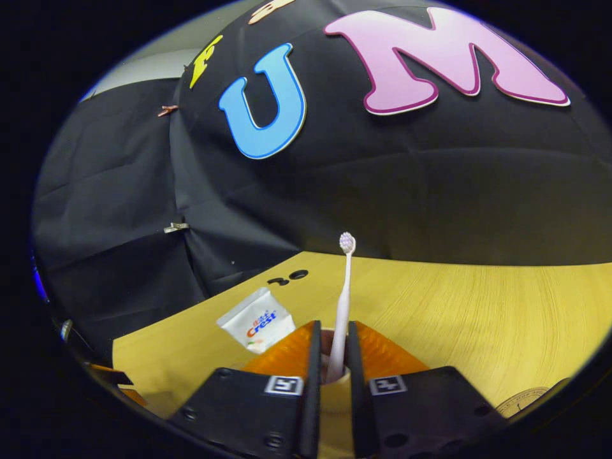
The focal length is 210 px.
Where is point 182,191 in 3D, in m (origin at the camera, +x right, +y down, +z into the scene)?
(-0.571, -0.199, 0.815)

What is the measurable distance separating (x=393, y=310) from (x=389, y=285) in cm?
8.1

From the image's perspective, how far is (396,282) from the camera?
1.167ft

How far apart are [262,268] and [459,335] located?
2.287 feet

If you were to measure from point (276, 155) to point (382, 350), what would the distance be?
1.587 feet

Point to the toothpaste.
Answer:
[256, 320]

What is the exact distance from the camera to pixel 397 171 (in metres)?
0.316

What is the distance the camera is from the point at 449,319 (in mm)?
209

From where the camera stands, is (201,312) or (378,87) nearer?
(378,87)

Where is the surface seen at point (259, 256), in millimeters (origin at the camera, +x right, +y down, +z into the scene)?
(-176, 115, 764)

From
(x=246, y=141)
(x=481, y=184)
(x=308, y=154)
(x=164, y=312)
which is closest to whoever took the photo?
(x=481, y=184)

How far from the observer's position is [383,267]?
43.1 centimetres

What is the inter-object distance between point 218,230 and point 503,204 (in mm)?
879

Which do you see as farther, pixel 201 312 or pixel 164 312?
pixel 164 312

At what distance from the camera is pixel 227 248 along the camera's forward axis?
0.802 metres

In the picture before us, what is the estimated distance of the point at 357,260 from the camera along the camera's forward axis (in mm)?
505

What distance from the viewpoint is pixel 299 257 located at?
2.092 ft

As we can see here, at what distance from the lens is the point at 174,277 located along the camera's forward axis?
0.804 m
